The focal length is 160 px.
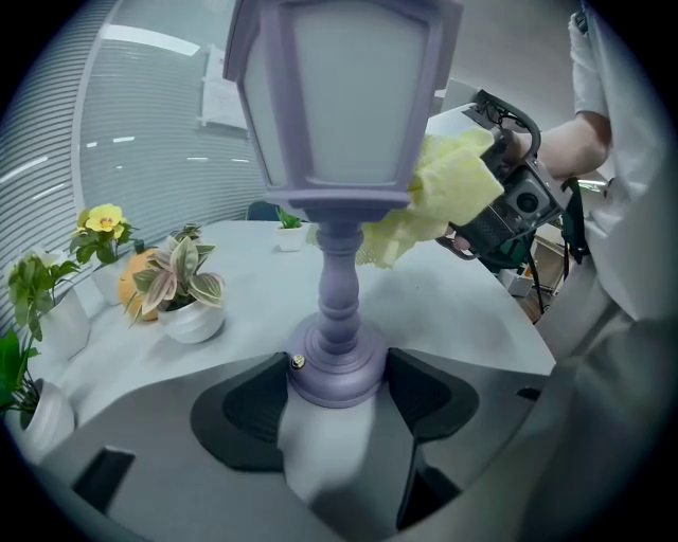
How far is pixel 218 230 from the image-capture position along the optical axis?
500 mm

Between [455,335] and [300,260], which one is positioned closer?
[455,335]

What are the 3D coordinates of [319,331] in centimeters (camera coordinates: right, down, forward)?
(-0.9, 3.1, 8.0)

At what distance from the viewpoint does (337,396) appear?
0.253 feet

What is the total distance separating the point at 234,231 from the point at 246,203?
0.486m

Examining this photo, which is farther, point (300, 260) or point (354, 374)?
point (300, 260)

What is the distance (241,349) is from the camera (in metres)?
0.115

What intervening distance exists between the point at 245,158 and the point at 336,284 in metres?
1.088

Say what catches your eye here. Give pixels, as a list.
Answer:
- cloth (441, 195)

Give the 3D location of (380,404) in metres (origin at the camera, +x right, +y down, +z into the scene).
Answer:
(0.028, 0.084, 0.082)

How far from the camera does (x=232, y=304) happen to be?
0.164 meters

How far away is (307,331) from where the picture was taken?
0.095m

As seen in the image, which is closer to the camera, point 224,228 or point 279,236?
point 279,236

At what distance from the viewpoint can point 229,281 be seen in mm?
207

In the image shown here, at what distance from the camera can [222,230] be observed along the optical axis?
1.621ft

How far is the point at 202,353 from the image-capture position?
0.346 feet

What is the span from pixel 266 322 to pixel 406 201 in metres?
0.154

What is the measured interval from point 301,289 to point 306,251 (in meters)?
0.129
